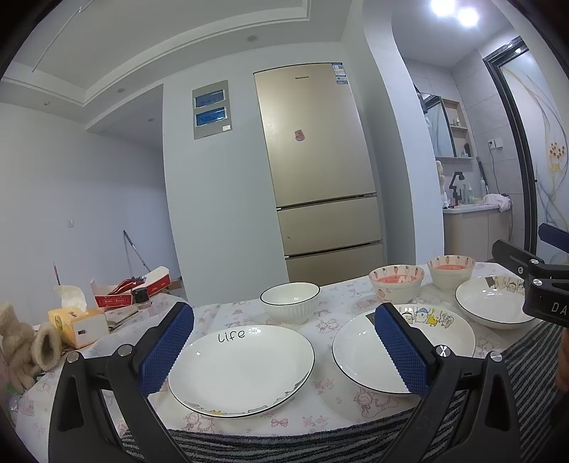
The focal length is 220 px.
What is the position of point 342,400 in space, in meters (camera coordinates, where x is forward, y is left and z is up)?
(0.193, -0.066, -0.182)

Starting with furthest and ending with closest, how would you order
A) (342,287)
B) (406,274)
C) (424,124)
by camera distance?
(424,124), (342,287), (406,274)

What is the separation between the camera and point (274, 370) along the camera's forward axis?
0.903 feet

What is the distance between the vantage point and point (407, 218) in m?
1.191

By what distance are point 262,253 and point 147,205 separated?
2442mm

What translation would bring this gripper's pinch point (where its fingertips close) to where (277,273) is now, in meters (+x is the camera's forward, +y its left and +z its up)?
(1.550, 0.053, -0.221)

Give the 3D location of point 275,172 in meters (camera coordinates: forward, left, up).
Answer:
(1.049, 0.045, 0.338)

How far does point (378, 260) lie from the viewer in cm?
108.1

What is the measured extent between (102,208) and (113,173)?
1.758 feet

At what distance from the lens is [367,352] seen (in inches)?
10.37

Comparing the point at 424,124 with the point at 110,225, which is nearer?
the point at 424,124

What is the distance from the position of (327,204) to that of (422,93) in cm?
156.6

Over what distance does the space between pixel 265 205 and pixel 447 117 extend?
1.868m

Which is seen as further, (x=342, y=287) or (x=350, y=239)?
(x=350, y=239)

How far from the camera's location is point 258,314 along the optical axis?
1.549 ft

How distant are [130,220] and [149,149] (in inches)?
53.13

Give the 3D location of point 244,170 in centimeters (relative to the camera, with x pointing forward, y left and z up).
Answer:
(156.9, 30.7, 52.7)

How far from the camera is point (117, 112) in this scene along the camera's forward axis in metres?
1.587

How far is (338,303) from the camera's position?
1.522 ft

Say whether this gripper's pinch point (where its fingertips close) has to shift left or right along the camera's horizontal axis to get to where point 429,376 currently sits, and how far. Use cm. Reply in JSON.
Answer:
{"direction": "right", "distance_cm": 5.3}

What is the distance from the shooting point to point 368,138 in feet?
4.858

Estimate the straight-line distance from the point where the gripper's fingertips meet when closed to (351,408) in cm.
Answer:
17.1

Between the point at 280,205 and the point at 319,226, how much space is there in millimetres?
221

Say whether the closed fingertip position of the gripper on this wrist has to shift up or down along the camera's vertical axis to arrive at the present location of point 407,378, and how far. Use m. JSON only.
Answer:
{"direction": "down", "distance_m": 0.023}

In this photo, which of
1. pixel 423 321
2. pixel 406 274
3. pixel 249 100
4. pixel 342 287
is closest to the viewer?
pixel 423 321

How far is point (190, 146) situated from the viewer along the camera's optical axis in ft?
5.069
